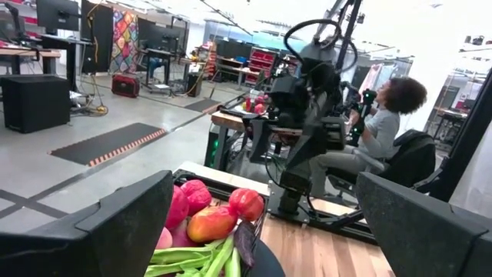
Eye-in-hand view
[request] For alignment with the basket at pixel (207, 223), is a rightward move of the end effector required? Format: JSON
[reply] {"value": false}
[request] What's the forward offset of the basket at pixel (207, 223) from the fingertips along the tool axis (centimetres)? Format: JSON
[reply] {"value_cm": 29.0}
